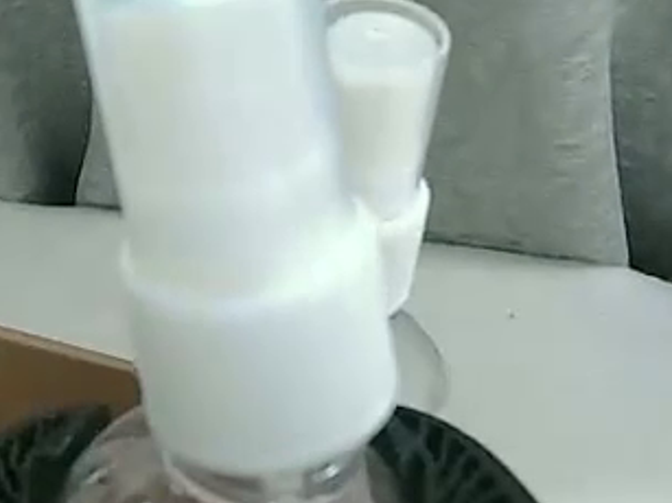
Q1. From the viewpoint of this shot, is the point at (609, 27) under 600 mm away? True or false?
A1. true

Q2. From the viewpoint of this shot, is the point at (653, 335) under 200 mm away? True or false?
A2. false

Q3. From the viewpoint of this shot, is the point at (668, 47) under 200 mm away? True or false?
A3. false

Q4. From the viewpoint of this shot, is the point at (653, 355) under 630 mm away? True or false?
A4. true

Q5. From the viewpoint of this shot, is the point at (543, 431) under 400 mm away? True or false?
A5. true

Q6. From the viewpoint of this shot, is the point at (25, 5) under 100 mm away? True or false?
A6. false

